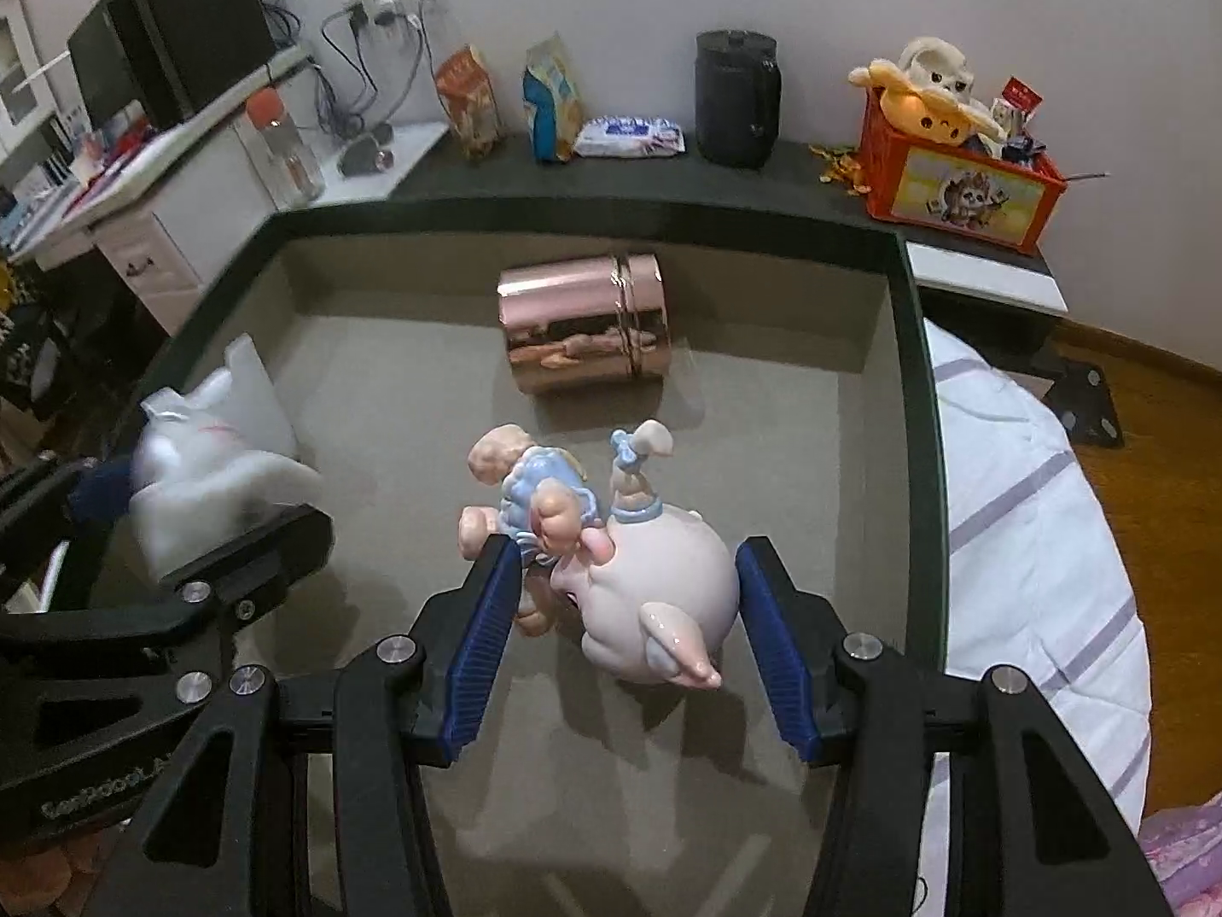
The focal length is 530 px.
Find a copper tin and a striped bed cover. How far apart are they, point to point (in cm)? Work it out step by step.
Copper tin: at (584, 328), depth ≈ 16.1 cm
Striped bed cover: at (1028, 516), depth ≈ 14.5 cm
Offset in the image plane ≈ 16.9 cm
Depth offset = 16.1 - 14.5 = 1.6 cm
Total distance = sqrt(offset in the image plane^2 + depth offset^2) = sqrt(16.9^2 + 1.6^2) = 17.0 cm
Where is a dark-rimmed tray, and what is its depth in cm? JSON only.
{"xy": [922, 388], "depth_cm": 12.1}
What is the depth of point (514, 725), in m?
0.13
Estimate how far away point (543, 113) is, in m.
0.77
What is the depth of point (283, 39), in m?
0.73
